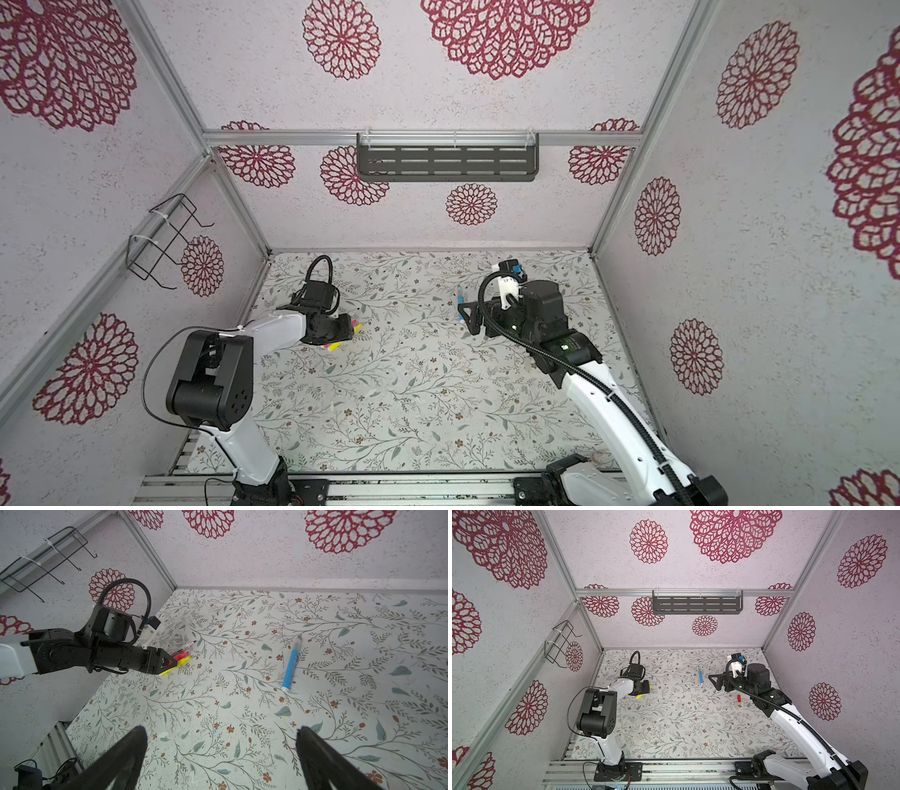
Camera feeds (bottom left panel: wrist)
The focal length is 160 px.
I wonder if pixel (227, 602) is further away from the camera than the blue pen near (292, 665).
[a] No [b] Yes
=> b
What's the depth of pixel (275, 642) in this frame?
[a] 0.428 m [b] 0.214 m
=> a
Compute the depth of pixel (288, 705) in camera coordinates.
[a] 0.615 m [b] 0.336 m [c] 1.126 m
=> b
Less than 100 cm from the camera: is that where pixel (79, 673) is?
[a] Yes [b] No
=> a
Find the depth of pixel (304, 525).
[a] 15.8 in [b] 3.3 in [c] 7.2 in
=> a
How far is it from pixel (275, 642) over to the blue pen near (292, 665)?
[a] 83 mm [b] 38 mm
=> a
